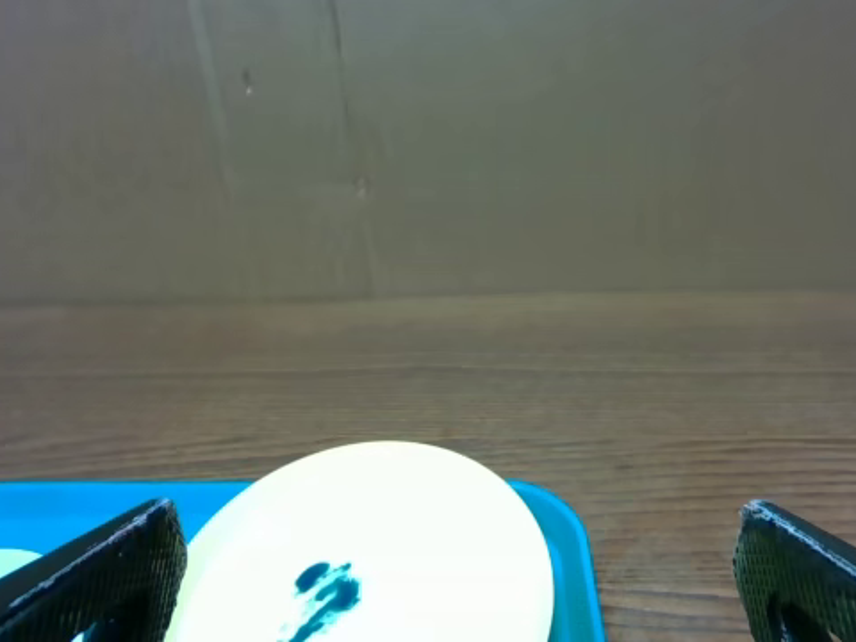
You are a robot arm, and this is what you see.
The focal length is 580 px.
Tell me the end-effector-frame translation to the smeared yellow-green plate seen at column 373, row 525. 1.9 inches to the left / 6.5 inches down / 6.8 inches forward.
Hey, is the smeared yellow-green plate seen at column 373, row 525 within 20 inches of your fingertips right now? Yep.
